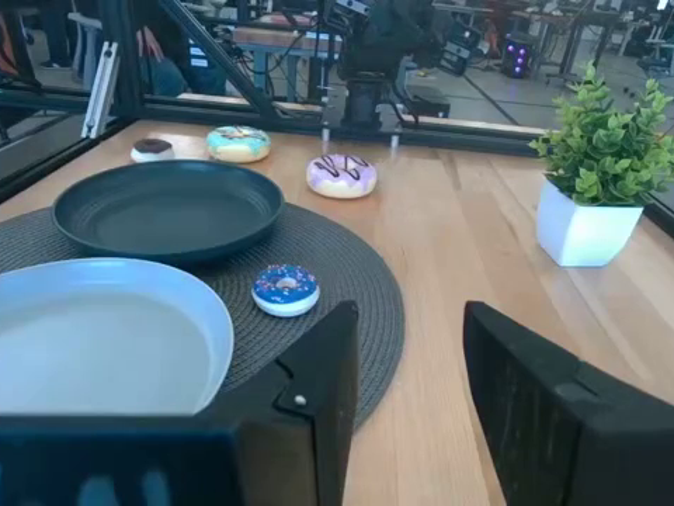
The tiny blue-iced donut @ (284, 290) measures five centimetres across.
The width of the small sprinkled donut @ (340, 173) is eight centimetres.
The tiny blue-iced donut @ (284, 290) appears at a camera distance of thirty-three centimetres.
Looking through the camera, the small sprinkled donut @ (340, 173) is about fifty-two centimetres away.
